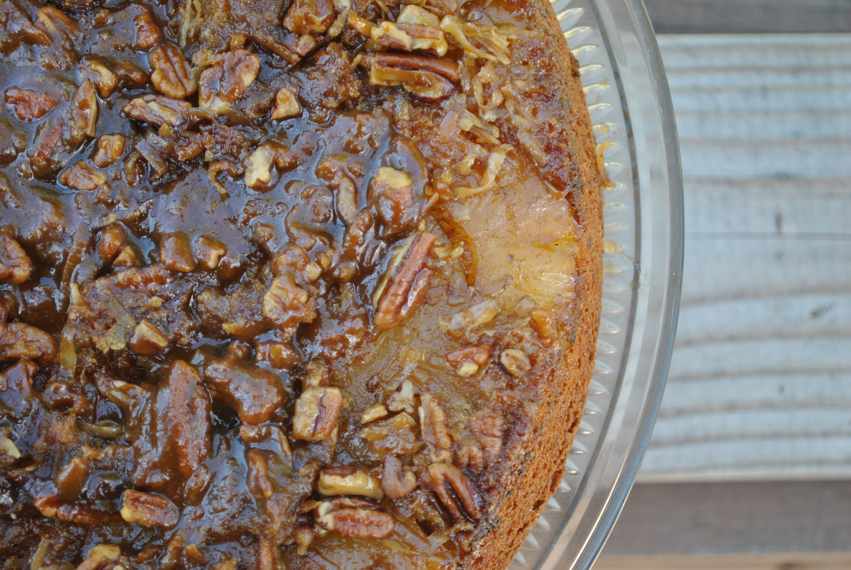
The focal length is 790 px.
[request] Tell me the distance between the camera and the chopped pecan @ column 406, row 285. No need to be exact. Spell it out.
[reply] eighteen centimetres
